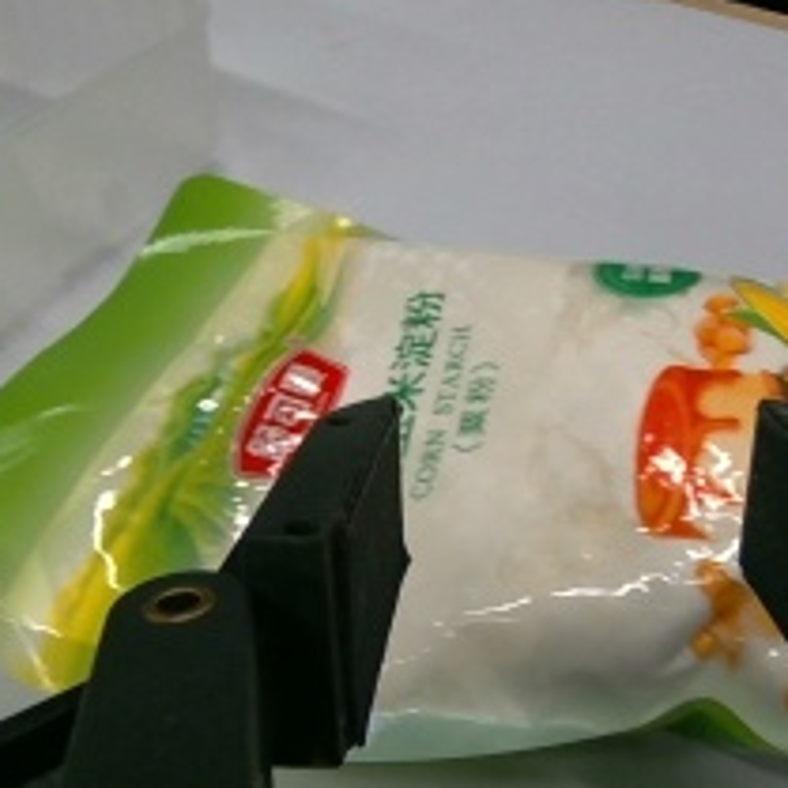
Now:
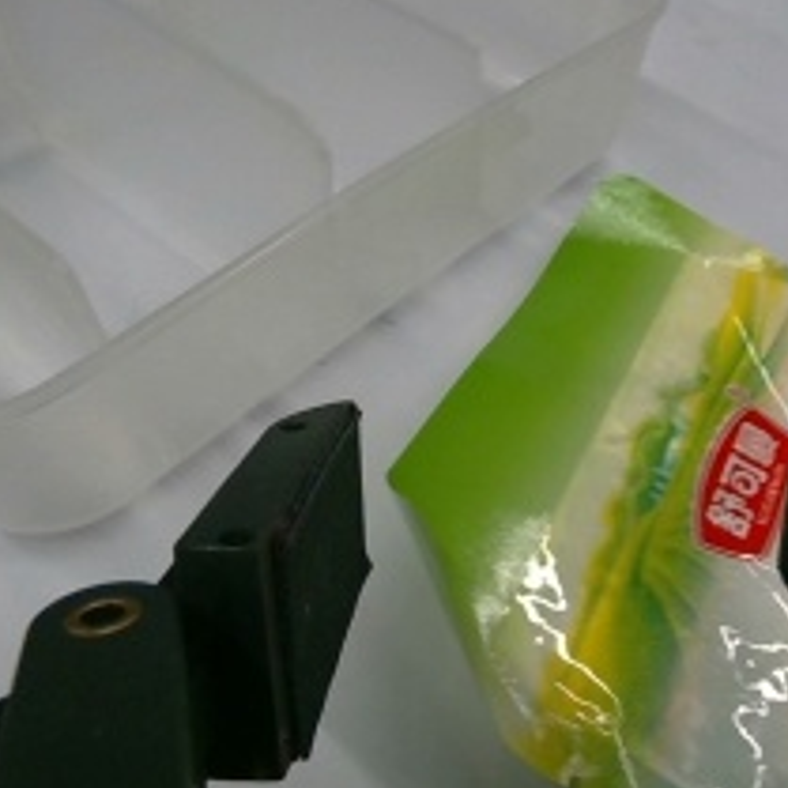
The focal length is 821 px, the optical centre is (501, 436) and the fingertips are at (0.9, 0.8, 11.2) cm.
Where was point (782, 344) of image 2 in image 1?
[337, 291]
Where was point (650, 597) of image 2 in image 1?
[176, 526]
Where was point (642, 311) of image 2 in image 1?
[217, 288]
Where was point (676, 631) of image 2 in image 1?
[200, 550]
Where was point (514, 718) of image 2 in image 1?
[18, 647]
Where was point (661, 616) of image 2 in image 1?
[186, 540]
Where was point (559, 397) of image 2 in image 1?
[111, 376]
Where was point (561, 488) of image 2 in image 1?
[95, 451]
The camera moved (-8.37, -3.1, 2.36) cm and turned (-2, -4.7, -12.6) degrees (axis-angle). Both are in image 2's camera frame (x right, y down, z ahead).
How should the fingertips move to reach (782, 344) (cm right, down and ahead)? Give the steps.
In image 1: (337, 291)
Lens distortion: small
With the camera's turn undone = (337, 291) rotated by (2, 4.7, 12.6) degrees = (443, 238)
Disparity in x = 443 - 782 = -339 px
Pixels from centre = 443 - 501 = -58 px
Depth = (focal length × move right - pixels from centre × move ahead) / disparity = (821 × (-8.37) - (-58) × 2.36) / (-339) = (-6871.77 - (-136.88)) / (-339) = -6734.89 / (-339) = 19.9 cm
Right of the camera = (x - centre x) × depth / focal length = (782 - 501) × 19.9 / 821 = 6.8 cm
Down from the camera = (y - centre y) × depth / focal length = (344 - 436) × 19.9 / 821 = -2.2 cm
From the fingertips = (right, down, depth) - fingertips = (6.8, -2.2, 19.9) - (0.9, 0.8, 11.2) = (5.9, -3.0, 8.7) cm
Would closing now pinch that exact spot? no
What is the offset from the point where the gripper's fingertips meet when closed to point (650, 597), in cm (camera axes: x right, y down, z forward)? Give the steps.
In image 1: (176, 526)
Lens distortion: small
With the camera's turn undone = (176, 526) rotated by (2, 4.7, 12.6) degrees = (243, 432)
Disparity in x = 243 - 650 = -407 px
Pixels from centre = 243 - 501 = -258 px
Depth = (focal length × move right - pixels from centre × move ahead) / disparity = (821 × (-8.37) - (-258) × 2.36) / (-407) = (-6871.77 - (-608.88)) / (-407) = -6262.89 / (-407) = 15.4 cm
Right of the camera = (x - centre x) × depth / focal length = (650 - 501) × 15.4 / 821 = 2.8 cm
Down from the camera = (y - centre y) × depth / focal length = (597 - 436) × 15.4 / 821 = 3.0 cm
From the fingertips = (right, down, depth) - fingertips = (2.8, 3.0, 15.4) - (0.9, 0.8, 11.2) = (1.9, 2.2, 4.2) cm
Would closing now pinch that exact spot? no
